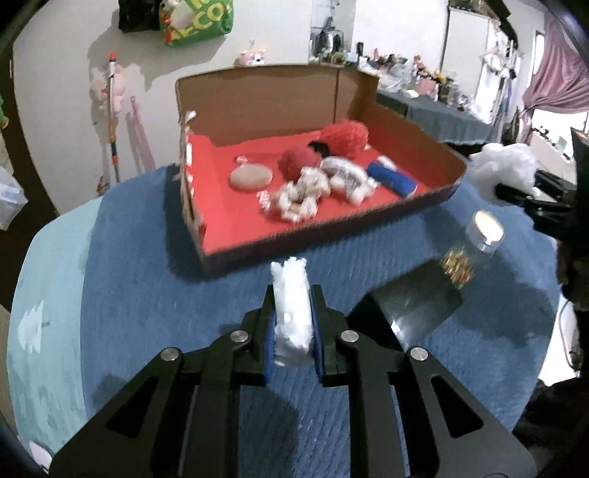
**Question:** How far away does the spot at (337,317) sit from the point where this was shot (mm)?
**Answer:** Somewhere near 90 millimeters.

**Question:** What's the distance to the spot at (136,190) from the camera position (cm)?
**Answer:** I'd estimate 27 centimeters.

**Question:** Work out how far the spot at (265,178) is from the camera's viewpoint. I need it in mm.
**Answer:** 278 millimeters, roughly.

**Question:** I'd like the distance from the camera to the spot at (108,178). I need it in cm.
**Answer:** Estimated at 95 centimeters.

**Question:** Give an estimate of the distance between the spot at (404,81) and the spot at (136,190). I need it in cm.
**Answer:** Somewhere around 134 centimeters.

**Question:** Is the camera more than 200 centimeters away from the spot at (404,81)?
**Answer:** no

